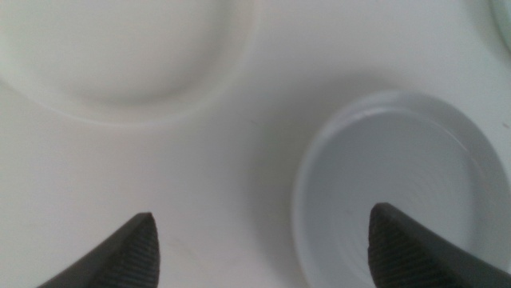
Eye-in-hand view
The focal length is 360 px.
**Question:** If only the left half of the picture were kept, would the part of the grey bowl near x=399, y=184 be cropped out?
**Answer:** yes

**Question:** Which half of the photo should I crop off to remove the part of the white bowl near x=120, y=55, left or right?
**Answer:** left

